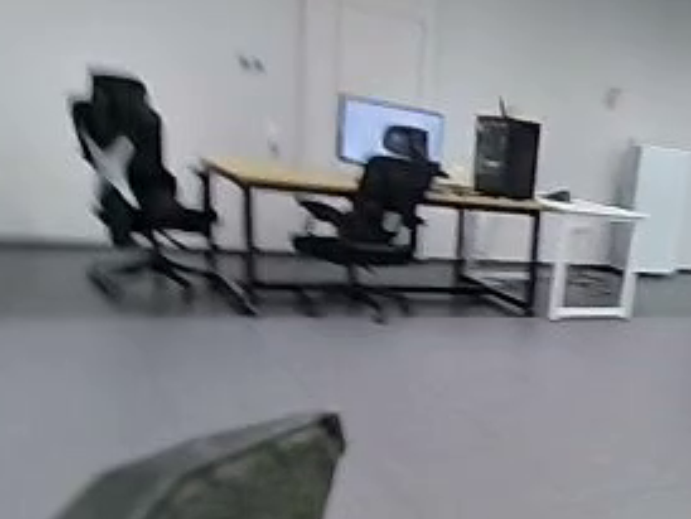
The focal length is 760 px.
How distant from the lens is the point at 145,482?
0.072 m

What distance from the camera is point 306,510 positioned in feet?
0.295

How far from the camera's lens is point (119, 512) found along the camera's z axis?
68mm

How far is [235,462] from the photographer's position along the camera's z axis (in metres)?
0.077
